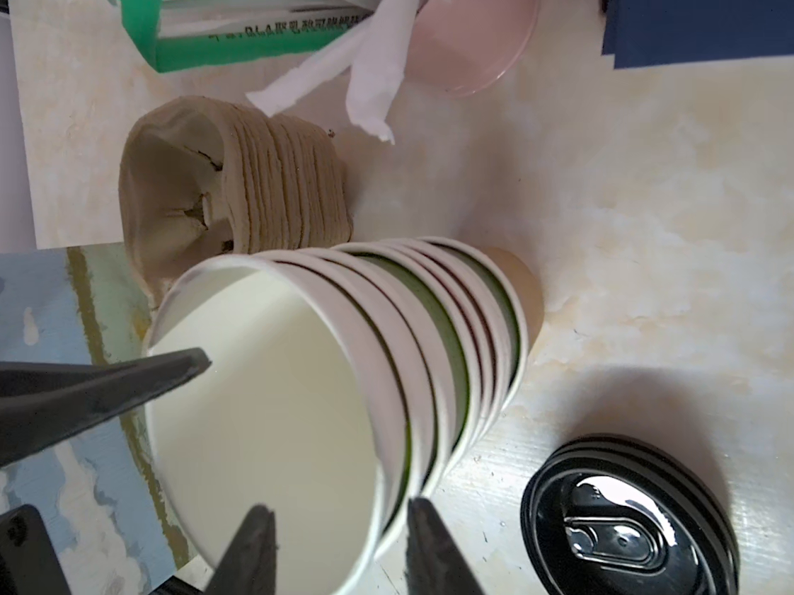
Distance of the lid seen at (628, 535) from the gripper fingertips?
~21.9cm

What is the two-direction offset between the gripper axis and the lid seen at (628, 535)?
right by 14.4cm, then down by 13.5cm

